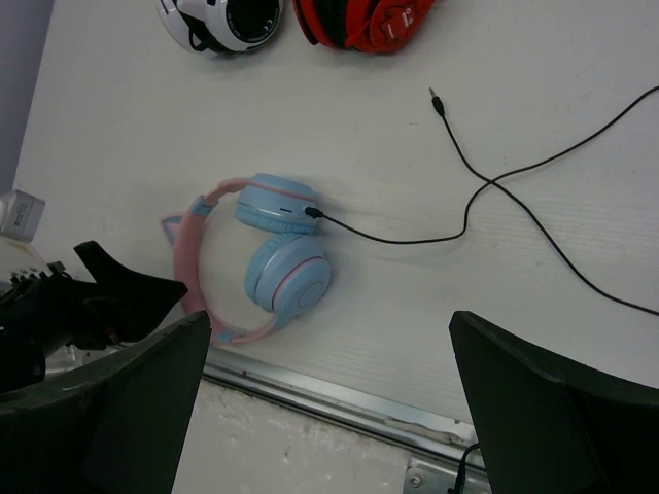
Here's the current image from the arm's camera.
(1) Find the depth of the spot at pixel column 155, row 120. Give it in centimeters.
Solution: 56.3 cm
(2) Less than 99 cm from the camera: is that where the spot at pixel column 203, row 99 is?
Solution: Yes
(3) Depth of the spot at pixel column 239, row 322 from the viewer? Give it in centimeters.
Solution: 46.3 cm
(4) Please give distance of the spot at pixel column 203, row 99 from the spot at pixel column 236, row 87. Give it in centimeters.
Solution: 5.4 cm
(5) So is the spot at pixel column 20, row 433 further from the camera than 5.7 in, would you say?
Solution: No
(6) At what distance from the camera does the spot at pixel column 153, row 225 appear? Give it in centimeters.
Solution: 53.9 cm
